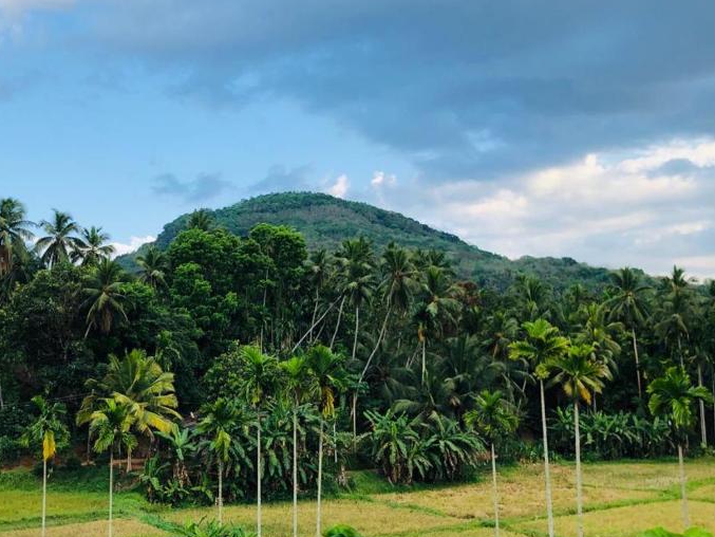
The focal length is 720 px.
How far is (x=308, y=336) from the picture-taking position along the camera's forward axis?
196 ft

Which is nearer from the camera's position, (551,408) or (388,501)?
(388,501)

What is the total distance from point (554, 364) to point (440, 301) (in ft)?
84.5

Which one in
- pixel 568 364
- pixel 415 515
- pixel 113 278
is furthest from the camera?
pixel 113 278

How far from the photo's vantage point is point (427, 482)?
146 feet

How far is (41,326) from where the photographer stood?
4248 cm

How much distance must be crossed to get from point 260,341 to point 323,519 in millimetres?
23148

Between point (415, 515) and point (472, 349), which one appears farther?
point (472, 349)

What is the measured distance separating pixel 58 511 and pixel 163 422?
295 inches

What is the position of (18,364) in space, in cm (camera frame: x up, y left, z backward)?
(-584, 2060, -4253)

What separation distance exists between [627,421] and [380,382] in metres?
19.1

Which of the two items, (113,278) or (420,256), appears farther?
(420,256)

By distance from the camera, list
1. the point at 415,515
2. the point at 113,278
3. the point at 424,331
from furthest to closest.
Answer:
the point at 424,331, the point at 113,278, the point at 415,515

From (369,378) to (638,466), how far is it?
19.4 metres

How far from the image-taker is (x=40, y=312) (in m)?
42.1

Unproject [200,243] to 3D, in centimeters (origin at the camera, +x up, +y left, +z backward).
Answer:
(177, 1138, -5128)

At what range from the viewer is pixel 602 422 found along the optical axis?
55.3 meters

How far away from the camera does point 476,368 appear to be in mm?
49381

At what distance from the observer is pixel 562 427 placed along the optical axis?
56.0 metres

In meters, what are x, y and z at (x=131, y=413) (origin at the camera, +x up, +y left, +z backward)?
(-6.06, 9.42, -29.58)

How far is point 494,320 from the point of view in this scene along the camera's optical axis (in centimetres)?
5024

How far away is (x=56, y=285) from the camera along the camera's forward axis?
142ft

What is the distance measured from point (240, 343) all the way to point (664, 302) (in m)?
32.9
